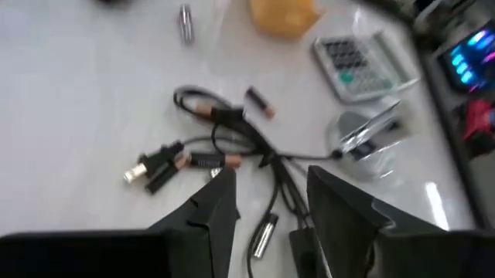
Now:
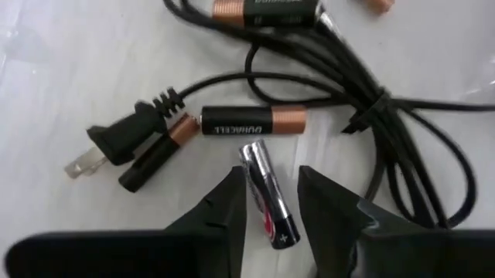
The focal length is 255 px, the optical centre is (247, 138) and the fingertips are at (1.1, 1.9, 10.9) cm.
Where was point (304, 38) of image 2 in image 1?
[238, 123]
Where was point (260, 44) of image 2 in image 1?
[219, 123]
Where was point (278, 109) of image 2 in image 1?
[227, 155]
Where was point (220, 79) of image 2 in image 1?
[199, 139]
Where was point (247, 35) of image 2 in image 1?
[212, 119]
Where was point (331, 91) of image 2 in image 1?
[251, 147]
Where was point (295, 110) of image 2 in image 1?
[235, 156]
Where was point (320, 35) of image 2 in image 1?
[245, 123]
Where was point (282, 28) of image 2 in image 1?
[228, 118]
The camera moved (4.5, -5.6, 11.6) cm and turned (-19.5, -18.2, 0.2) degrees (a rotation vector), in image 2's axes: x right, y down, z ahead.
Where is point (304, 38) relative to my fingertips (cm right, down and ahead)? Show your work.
Same point in image 1: (238, 123)
Lens distortion: small
Corrected for the turn = (238, 123) rotated by (19.5, 18.2, -0.2) degrees = (324, 27)
Shift in x = 324 - 304 = 20 px
Pixels from centre = 324 - 247 = 77 px
Depth = (focal length * move right - pixels from centre * move ahead) / shift = (255 * 4.5 - 77 * 11.6) / 20 = (1147.5 - 893.2) / 20 = 254.3 / 20 = 12.7 cm
Right of the camera = (x - centre x) * depth / focal length = (304 - 247) * 12.7 / 255 = 2.8 cm
Down from the camera = (y - centre y) * depth / focal length = (38 - 138) * 12.7 / 255 = -5.0 cm
Offset = (right, down, depth) - fingertips = (2.8, -5.0, 12.7) - (1.1, 1.9, 10.9) = (1.7, -6.9, 1.8) cm
If I closed now, would that point be between the fingertips? no
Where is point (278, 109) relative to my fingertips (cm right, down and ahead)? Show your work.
Same point in image 1: (227, 155)
Lens distortion: small
Corrected for the turn = (227, 155) rotated by (19.5, 18.2, -0.2) degrees = (311, 65)
Shift in y = 65 - 109 = -44 px
Pixels from centre = 65 - 138 = -73 px
Depth = (focal length * move down - pixels from centre * move ahead) / shift = (255 * (-5.6) - (-73) * 11.6) / (-44) = (-1428 - (-846.8)) / (-44) = -581.2 / (-44) = 13.2 cm
Right of the camera = (x - centre x) * depth / focal length = (278 - 247) * 13.2 / 255 = 1.6 cm
Down from the camera = (y - centre y) * depth / focal length = (109 - 138) * 13.2 / 255 = -1.5 cm
Offset = (right, down, depth) - fingertips = (1.6, -1.5, 13.2) - (1.1, 1.9, 10.9) = (0.5, -3.4, 2.3) cm
If I closed now, would that point be between the fingertips? no
